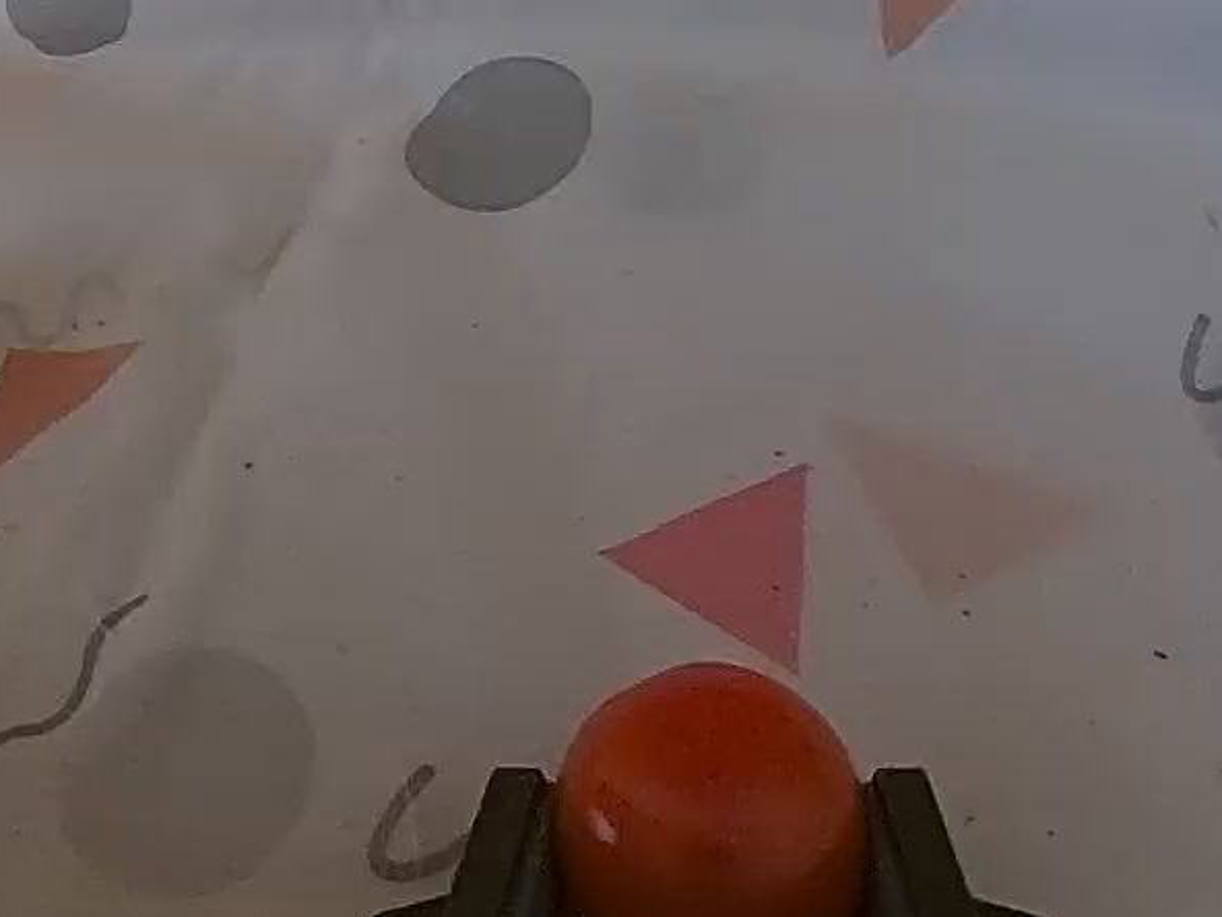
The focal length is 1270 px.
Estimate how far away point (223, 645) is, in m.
0.139
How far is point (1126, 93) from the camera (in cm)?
19.4
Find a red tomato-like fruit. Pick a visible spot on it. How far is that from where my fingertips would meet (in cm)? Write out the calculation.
Where the fingertips would meet: pixel (713, 816), depth ≈ 12.9 cm
Red tomato-like fruit: pixel (704, 810), depth ≈ 10.5 cm
Forward = object depth − fingertip depth = 10.5 − 12.9 = -2.4 cm
Right of the fingertips ≈ -0.1 cm
Down from the fingertips ≈ -0.7 cm
Total distance = √(forward² + right² + down²) = √((-2.4)² + (-0.1)² + (-0.7)²) = 2.5 cm
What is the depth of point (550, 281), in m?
0.174
